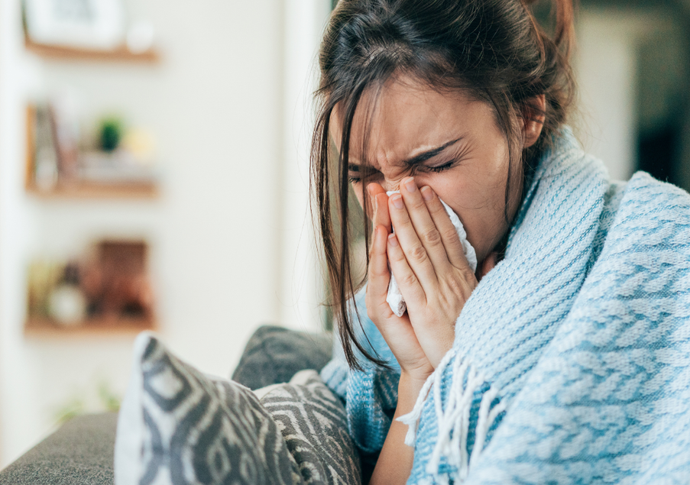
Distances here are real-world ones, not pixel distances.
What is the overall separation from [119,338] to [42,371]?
34cm

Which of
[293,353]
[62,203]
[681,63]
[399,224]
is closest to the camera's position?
[399,224]

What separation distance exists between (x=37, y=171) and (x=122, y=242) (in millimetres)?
413

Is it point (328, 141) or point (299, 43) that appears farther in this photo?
point (299, 43)

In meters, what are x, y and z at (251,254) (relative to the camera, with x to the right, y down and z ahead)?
(-0.40, 0.05, 2.38)

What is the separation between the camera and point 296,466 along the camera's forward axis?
0.57m

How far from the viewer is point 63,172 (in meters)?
2.16

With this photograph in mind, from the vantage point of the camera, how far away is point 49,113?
83.1 inches

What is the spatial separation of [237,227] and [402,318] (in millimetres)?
1682

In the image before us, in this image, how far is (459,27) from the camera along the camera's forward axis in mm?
718

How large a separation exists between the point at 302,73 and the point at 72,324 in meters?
1.33

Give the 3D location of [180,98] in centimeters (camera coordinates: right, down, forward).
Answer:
(-68, -60, 232)

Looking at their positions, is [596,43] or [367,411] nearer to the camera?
[367,411]

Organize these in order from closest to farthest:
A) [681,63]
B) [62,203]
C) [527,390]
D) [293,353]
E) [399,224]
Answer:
[527,390] → [399,224] → [293,353] → [681,63] → [62,203]

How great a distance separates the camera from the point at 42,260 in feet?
7.30

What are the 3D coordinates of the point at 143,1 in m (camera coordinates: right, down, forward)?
(-0.82, -0.98, 2.28)

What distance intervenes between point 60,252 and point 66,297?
0.76 feet

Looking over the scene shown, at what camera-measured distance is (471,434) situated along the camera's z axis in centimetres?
58

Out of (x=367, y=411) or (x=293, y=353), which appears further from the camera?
(x=293, y=353)

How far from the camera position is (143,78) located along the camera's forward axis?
2307mm

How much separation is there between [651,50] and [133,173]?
2011 mm

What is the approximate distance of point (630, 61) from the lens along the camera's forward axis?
1991mm

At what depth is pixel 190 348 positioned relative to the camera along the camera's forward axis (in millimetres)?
2389
